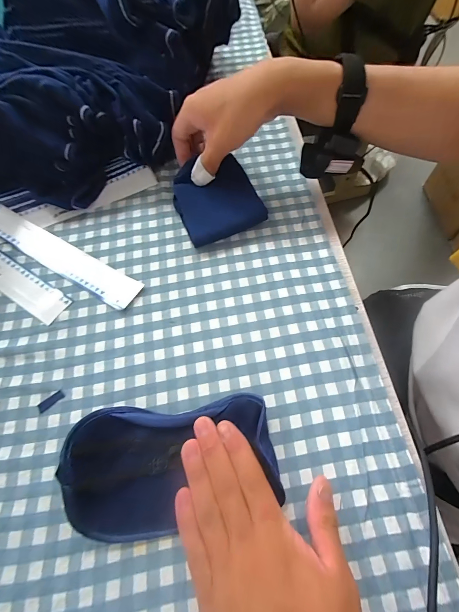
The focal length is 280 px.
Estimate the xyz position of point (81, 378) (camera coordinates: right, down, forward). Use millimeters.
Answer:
(-135, 67, 267)

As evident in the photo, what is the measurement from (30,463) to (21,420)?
0.038 m

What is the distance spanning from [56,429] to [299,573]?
8.51 inches

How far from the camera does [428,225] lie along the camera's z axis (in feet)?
3.678

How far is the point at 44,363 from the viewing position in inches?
10.88

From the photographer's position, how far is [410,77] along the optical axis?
0.269 m

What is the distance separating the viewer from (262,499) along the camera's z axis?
20.0 cm

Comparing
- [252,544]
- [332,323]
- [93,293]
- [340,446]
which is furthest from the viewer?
[93,293]

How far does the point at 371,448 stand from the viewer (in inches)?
8.66

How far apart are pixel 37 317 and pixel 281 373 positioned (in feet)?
0.819

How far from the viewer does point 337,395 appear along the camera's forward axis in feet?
0.788

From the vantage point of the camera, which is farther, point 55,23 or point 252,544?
point 55,23

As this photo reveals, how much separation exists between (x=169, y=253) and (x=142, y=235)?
0.042 metres

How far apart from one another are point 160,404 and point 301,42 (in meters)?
1.055

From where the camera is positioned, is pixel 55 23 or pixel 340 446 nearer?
pixel 340 446

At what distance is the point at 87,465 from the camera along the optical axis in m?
0.212

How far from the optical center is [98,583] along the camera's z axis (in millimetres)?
201

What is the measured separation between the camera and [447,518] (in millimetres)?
330

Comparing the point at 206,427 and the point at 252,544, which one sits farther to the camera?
the point at 206,427

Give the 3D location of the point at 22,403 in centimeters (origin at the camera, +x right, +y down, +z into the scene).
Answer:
(-18.2, 8.8, 26.1)

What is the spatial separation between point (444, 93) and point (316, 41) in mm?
763

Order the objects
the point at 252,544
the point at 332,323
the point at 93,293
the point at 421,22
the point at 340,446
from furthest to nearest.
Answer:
1. the point at 421,22
2. the point at 93,293
3. the point at 332,323
4. the point at 340,446
5. the point at 252,544

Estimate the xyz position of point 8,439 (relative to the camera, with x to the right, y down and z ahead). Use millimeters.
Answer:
(-185, 114, 248)
